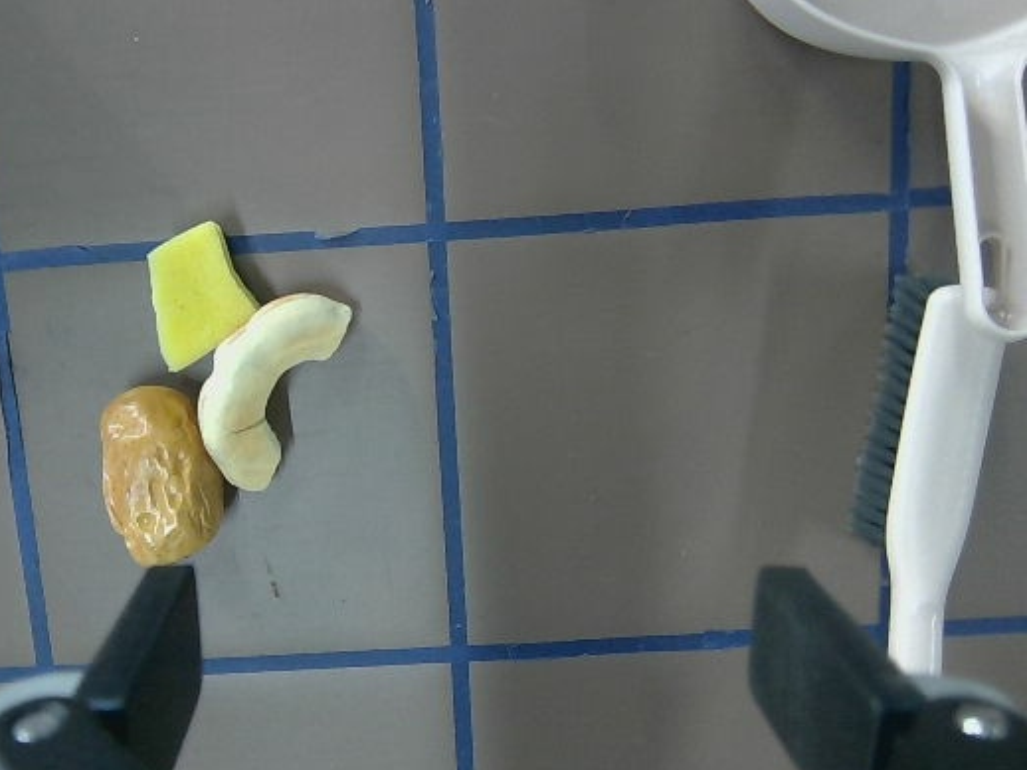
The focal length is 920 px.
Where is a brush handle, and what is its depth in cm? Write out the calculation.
Pixel: (958, 357)
Endpoints: (896, 472), (975, 488)
Size in the image = √((975 - 896)² + (488 - 472)²) = 81 px
Actual size ≈ 3.9 cm
Depth = focal length × actual size / size in the image = 920 × 3.9 / 81 = 44.3 cm
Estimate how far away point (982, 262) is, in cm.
40.4
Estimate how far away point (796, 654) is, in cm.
12.4
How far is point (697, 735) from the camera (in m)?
0.501
